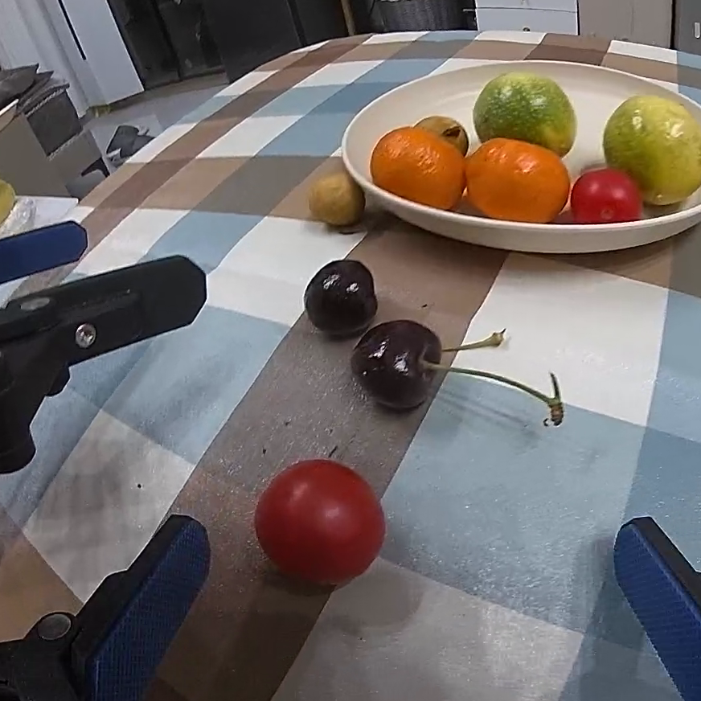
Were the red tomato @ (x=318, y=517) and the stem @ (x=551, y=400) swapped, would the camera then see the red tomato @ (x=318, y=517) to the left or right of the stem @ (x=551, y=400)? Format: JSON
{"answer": "right"}
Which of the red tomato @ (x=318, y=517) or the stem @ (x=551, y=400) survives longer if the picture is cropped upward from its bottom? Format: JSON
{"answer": "the stem"}
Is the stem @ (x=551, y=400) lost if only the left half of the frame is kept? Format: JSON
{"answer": "yes"}
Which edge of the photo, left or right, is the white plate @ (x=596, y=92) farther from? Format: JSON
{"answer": "left"}
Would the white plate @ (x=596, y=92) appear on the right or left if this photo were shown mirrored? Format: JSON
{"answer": "left"}
